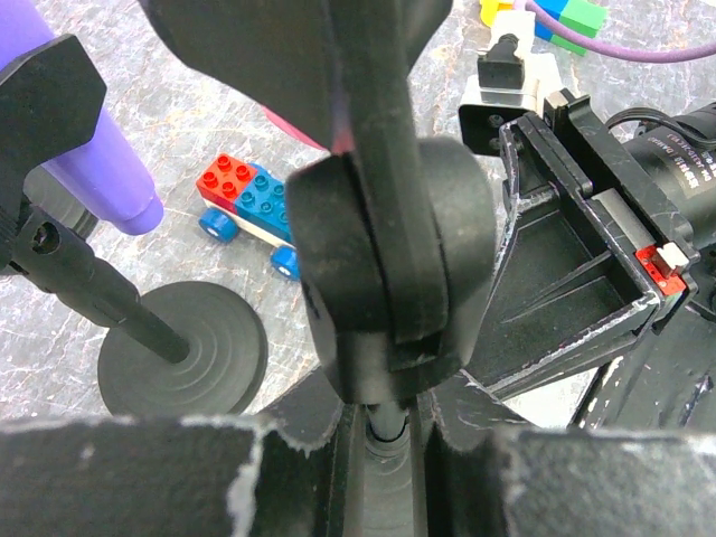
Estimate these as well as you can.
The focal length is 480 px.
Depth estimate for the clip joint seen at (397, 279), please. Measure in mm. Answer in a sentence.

Measured from the camera, the clip joint seen at (397, 279) is 53 mm away.

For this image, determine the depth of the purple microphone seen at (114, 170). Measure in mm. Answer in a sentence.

In this image, the depth of the purple microphone seen at (114, 170) is roughly 207 mm.

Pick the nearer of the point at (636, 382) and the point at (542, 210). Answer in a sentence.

Between the point at (636, 382) and the point at (542, 210), the lens is nearest to the point at (542, 210).

